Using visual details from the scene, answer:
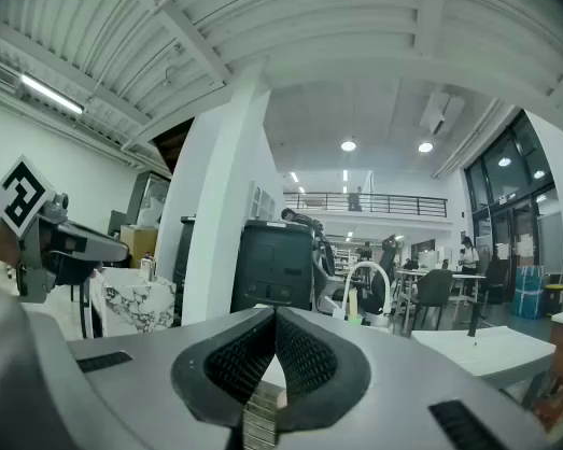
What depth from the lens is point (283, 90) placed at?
3.810 m

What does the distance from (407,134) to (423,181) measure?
2182 mm

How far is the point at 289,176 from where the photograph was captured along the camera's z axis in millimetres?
6975

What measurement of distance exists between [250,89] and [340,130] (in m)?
4.796

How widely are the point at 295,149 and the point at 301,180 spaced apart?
4.573ft

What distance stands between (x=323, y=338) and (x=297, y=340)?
0.021 meters

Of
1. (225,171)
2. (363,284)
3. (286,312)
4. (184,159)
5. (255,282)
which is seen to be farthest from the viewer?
(184,159)

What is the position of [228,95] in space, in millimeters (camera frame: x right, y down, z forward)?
(-565, -1422, 1454)

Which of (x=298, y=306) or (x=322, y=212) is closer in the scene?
(x=298, y=306)

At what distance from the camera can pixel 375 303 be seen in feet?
4.775

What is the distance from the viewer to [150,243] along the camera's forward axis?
1.447m

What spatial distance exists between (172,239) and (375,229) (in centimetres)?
621.7

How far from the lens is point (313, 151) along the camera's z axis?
601.2cm

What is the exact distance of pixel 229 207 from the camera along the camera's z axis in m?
0.994

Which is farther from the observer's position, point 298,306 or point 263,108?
point 263,108

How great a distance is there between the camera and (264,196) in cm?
310.4

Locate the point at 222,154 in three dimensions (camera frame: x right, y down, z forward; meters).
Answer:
(-0.402, -0.485, 1.024)

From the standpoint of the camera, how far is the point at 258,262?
1118 mm

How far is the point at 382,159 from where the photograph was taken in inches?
219.73

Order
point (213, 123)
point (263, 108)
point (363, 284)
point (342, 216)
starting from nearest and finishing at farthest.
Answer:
point (263, 108) → point (363, 284) → point (213, 123) → point (342, 216)

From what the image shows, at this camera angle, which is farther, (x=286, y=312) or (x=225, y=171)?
(x=225, y=171)

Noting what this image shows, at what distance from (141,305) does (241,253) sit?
2.426ft

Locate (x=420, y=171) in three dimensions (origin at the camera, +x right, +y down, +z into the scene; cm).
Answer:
(554.5, -214.1, 521.9)
